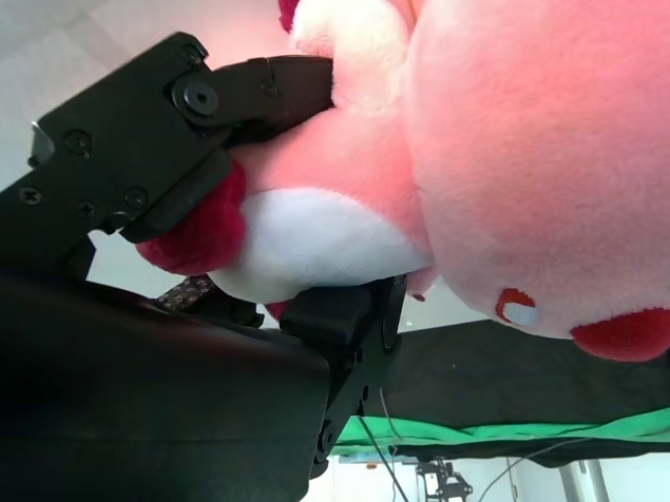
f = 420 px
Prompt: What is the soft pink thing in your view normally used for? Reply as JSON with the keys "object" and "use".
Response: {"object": "plush toy", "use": "playing, cuddling or decoration"}

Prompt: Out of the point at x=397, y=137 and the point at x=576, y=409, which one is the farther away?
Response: the point at x=576, y=409

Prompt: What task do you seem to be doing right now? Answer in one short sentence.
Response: I seem to be gripping and moving a pink plush toy.

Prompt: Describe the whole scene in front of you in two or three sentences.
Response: A black gripper holds a soft pink plush toy with a white patch and dark red parts between its two jaws. Behind it are a pale surface, a large black area and a strip of green material. Some cables and equipment can be seen in a bright area at the bottom of the view.

